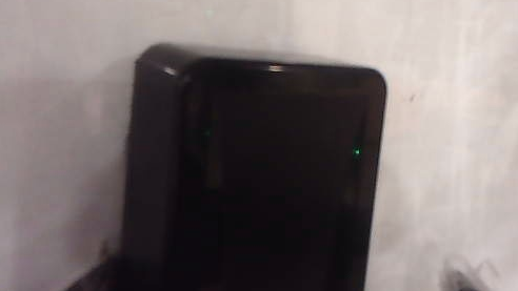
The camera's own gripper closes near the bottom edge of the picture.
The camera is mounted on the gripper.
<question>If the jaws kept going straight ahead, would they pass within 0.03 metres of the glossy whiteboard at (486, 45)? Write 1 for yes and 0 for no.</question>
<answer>0</answer>
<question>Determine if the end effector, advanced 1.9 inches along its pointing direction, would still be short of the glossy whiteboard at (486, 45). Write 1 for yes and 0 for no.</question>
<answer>1</answer>
